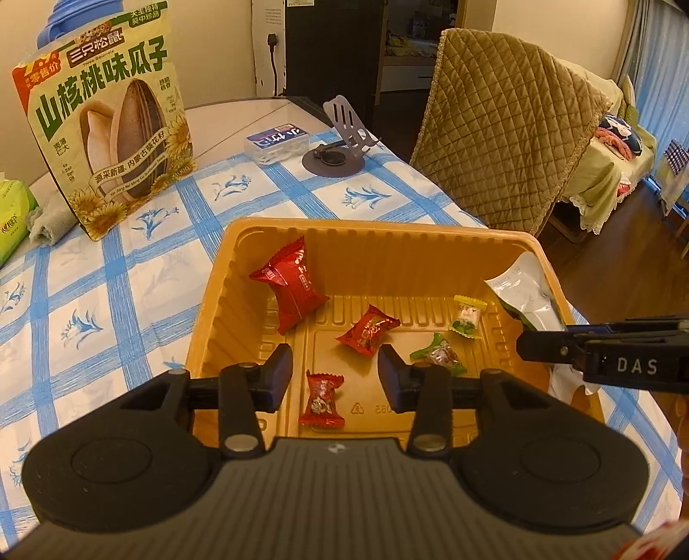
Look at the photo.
Pixel (306,73) sits 73 cm from the camera.
From the viewpoint of this photo, pixel (504,34) is 50 cm away.
From pixel (482,241) to pixel (220,206) it is 29 cm.
Between pixel (226,122) and pixel (277,283), the greater distance from the camera belongs to pixel (226,122).
